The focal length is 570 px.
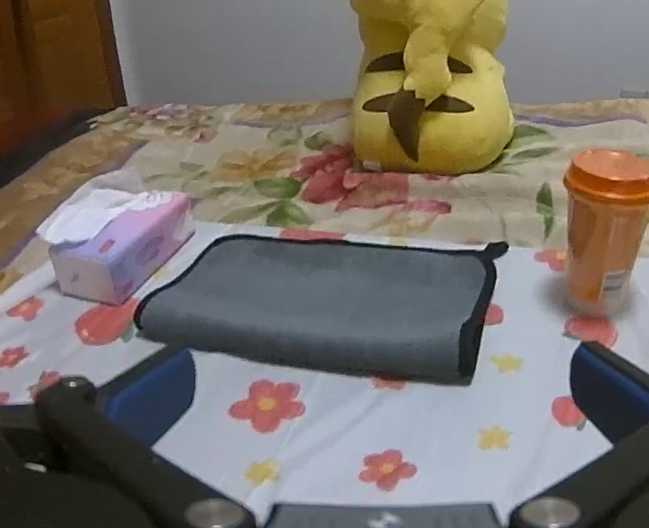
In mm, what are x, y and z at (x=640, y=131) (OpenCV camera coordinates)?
(529, -217, 832)

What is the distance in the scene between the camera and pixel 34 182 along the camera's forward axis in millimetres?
849

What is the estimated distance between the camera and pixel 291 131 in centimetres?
103.6

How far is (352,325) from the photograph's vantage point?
46.7 cm

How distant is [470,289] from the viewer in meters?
0.503

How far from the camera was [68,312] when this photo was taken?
55.1cm

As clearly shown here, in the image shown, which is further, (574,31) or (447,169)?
(574,31)

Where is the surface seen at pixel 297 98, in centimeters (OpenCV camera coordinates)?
(-9.7, -56.2, 189.7)

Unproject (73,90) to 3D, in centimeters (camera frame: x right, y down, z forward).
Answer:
(-90.5, -59.0, 181.7)

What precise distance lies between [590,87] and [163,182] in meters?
1.358

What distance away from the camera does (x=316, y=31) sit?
5.770 ft

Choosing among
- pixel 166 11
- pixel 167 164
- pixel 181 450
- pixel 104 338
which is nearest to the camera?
pixel 181 450

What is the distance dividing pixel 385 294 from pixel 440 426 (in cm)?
15.7

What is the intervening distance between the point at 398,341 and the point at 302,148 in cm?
58.9

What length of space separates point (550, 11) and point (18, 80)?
4.755 feet

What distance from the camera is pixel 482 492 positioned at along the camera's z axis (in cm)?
33.0

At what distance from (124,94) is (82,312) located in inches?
70.23

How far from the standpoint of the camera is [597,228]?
41.8cm

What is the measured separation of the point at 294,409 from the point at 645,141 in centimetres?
73.1

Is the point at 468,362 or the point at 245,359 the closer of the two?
the point at 468,362

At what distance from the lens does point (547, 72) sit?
1598 mm

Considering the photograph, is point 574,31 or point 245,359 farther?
point 574,31

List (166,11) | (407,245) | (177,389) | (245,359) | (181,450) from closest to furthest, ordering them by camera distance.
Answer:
(177,389), (181,450), (245,359), (407,245), (166,11)
